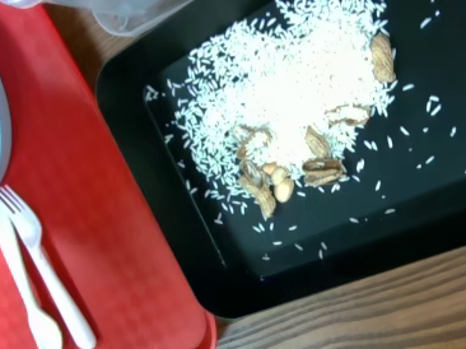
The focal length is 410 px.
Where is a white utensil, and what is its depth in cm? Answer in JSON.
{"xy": [23, 217], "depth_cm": 34.8}
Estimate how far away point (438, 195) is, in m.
0.260
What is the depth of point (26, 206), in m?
0.348
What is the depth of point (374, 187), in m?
0.268
